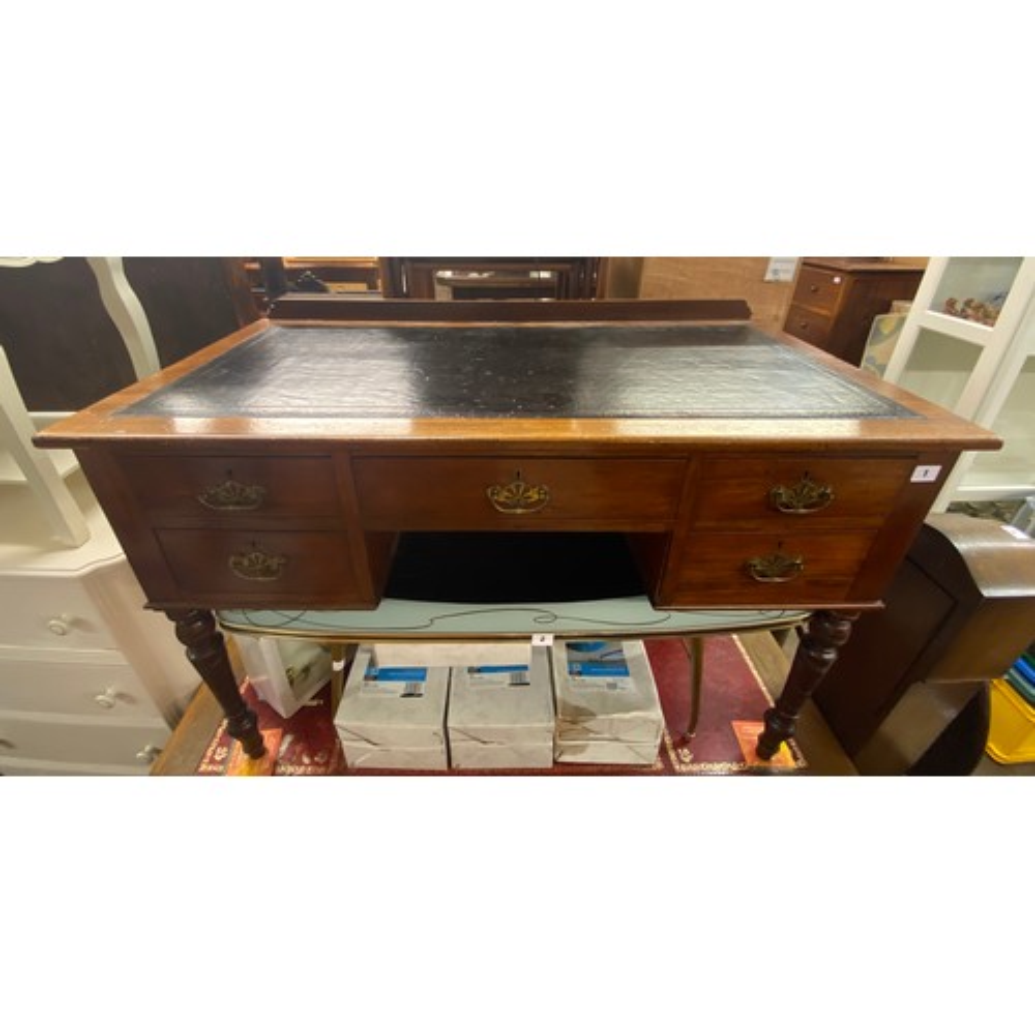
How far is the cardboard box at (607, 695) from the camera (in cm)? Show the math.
Edges: (607, 640), (607, 765)
Actual span ≈ 27.3 cm
Span in the image = 765 - 640 = 125 px
Focal length ≈ 500 px
Depth = focal length × actual span / span in the image = 500 × 27.3 / 125 = 109.2 cm
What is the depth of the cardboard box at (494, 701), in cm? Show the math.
Edges: (530, 647), (530, 769)
Actual span ≈ 26.2 cm
Span in the image = 769 - 647 = 122 px
Depth = focal length × actual span / span in the image = 500 × 26.2 / 122 = 107.4 cm
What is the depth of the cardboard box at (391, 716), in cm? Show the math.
Edges: (369, 647), (369, 769)
Actual span ≈ 26.0 cm
Span in the image = 769 - 647 = 122 px
Depth = focal length × actual span / span in the image = 500 × 26.0 / 122 = 106.6 cm
